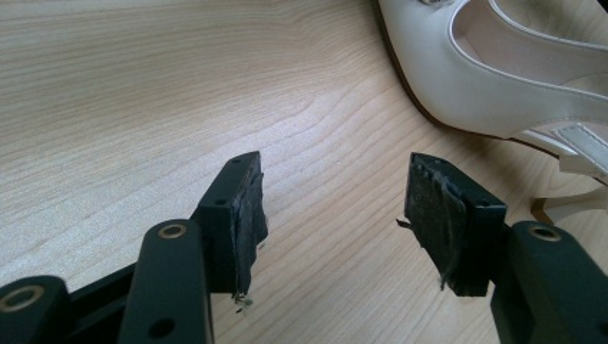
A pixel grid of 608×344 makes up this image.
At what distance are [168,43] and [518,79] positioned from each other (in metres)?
0.171

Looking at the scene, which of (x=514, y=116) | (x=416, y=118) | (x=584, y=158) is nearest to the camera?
(x=584, y=158)

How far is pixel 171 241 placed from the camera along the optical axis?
6.7 centimetres

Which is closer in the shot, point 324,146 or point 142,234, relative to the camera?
point 142,234

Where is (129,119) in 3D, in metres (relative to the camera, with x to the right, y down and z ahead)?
(-0.071, -0.022, 0.127)

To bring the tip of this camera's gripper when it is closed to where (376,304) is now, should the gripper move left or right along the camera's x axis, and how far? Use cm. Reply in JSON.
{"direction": "right", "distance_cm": 2.3}

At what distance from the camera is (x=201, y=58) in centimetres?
15.0

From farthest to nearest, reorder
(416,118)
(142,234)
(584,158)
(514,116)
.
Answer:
(416,118), (514,116), (584,158), (142,234)

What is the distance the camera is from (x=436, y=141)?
0.636 ft

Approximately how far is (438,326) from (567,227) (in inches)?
5.57

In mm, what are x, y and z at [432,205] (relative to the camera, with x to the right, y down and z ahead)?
(36, 9, 87)

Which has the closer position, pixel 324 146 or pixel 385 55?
pixel 324 146

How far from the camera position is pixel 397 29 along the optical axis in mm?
187

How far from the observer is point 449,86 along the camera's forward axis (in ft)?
0.572

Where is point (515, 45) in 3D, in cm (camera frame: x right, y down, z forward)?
(13.5, -8.1, 19.7)

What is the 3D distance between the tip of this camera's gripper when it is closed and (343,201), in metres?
0.044

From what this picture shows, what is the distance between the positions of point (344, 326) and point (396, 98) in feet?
0.438

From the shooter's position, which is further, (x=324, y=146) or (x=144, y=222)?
(x=324, y=146)

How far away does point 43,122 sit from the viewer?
0.114 m

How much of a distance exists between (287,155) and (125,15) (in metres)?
0.098

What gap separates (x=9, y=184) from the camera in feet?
0.342

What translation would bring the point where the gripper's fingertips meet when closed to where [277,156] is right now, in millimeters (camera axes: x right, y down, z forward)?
(-22, -9, 35)

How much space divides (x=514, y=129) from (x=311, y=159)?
0.109m

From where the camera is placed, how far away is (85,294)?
62 mm

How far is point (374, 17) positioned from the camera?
8.40 inches

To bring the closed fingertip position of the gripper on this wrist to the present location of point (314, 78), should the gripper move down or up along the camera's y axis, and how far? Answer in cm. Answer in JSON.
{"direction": "up", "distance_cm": 5.4}

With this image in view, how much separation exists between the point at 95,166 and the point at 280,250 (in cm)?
7.8
